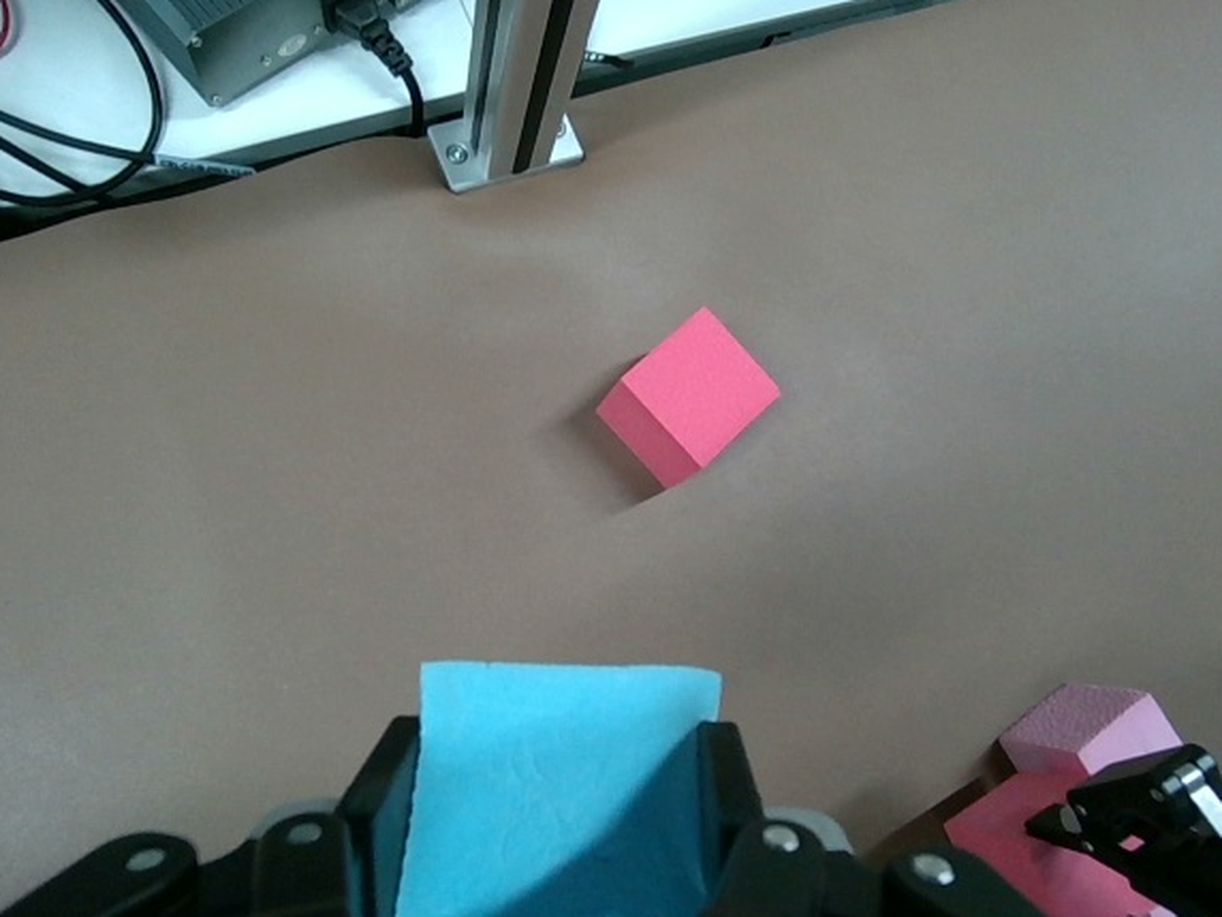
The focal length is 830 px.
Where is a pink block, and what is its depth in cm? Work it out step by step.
Position in the image: (691, 396)
Edge pixels: (633, 449), (741, 349)
Span in the image = √((741 − 633)² + (449 − 349)²) = 147 px
True span ≈ 7.7 cm
Depth = focal length × true span / span in the image = 830 × 7.7 / 147 = 43.5 cm
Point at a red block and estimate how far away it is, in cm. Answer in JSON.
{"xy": [1075, 892], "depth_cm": 38.2}
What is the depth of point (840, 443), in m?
0.489
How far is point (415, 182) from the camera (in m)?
0.452
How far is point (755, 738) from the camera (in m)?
0.445
